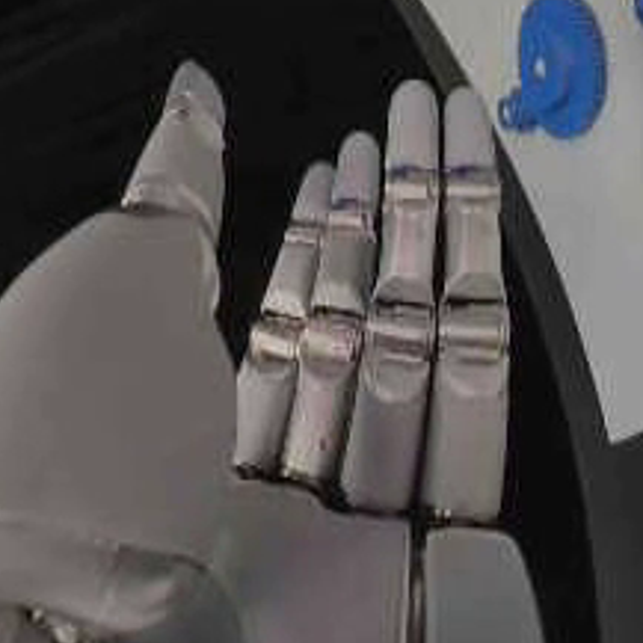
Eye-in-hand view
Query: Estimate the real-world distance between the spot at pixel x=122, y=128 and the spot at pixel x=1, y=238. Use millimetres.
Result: 338 mm.
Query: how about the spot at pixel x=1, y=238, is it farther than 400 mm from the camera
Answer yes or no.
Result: Yes.
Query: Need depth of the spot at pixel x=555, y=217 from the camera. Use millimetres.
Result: 182 mm.
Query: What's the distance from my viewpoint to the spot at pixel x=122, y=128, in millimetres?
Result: 719 mm.
